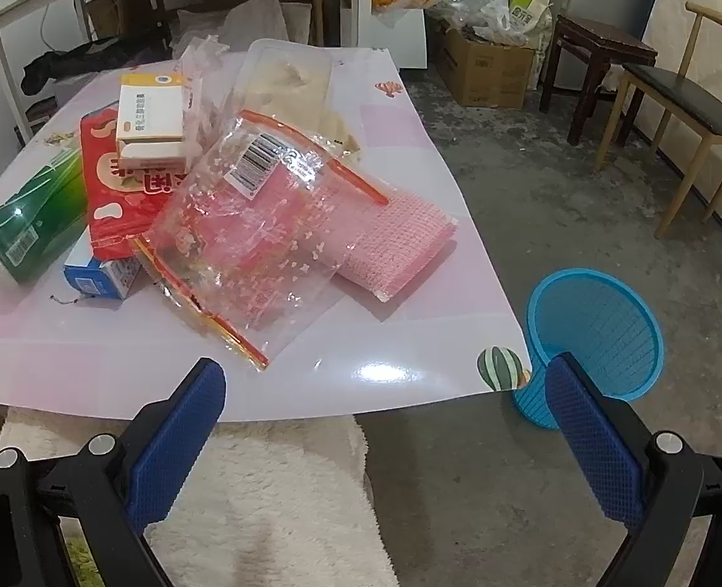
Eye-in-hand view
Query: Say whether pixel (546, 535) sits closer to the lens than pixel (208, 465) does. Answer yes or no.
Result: No.
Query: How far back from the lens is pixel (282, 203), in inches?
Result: 9.0
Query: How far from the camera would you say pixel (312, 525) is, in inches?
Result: 7.9
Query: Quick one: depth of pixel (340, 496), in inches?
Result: 8.7
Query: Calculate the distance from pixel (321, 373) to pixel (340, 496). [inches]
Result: 3.2
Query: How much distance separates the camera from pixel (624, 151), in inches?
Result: 48.5
